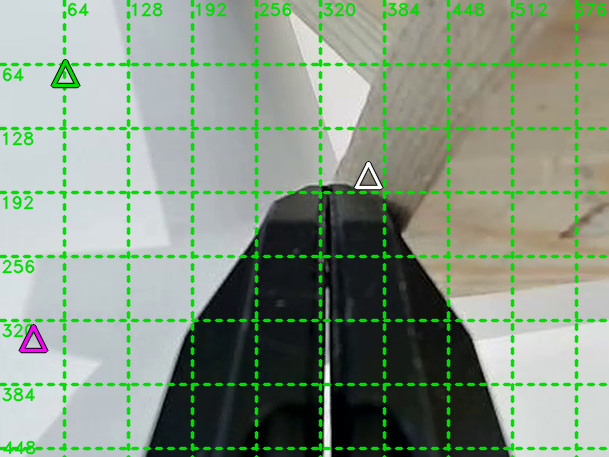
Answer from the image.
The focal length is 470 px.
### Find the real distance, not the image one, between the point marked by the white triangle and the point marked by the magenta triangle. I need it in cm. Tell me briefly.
About 11.5 centimetres apart.

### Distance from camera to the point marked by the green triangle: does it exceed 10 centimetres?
yes

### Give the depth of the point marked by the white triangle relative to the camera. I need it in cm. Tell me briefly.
Around 9.5 centimetres.

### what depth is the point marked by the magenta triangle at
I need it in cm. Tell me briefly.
About 14.7 centimetres from the camera.

